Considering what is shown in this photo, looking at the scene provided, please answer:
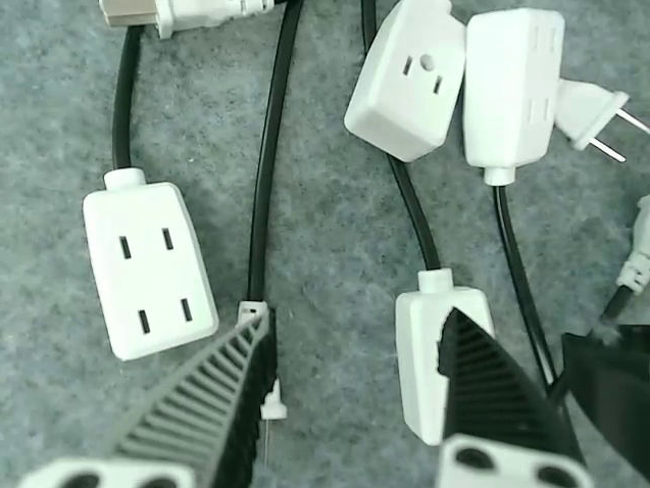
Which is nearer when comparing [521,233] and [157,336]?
[157,336]

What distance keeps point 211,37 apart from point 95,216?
7.8cm

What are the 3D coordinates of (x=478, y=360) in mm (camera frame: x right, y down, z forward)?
(34, 26, 103)

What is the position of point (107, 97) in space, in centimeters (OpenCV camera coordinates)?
(-7.4, -5.0, 15.8)

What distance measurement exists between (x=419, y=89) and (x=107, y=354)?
0.135 meters

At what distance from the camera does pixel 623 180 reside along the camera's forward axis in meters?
0.191

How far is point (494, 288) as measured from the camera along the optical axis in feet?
0.588

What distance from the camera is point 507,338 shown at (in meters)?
0.179

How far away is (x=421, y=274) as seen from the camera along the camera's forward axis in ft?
0.536

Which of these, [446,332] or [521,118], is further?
[521,118]

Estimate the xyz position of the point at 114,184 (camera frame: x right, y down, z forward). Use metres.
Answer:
(-0.061, -0.017, 0.135)

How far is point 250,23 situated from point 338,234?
82mm

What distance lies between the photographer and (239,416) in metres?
0.088

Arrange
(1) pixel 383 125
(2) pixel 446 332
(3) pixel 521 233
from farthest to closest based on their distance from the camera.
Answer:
(3) pixel 521 233
(1) pixel 383 125
(2) pixel 446 332

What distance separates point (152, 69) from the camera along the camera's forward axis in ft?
0.527

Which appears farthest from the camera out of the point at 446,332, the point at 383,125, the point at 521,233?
the point at 521,233

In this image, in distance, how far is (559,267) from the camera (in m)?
0.184

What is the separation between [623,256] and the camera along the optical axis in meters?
0.190

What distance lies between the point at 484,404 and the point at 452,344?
0.022 m

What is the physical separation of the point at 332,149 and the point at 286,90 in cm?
2.7

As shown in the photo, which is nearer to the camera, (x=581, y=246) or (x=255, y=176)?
(x=255, y=176)

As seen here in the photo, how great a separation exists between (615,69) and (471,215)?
0.297 feet

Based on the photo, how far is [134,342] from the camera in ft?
0.425
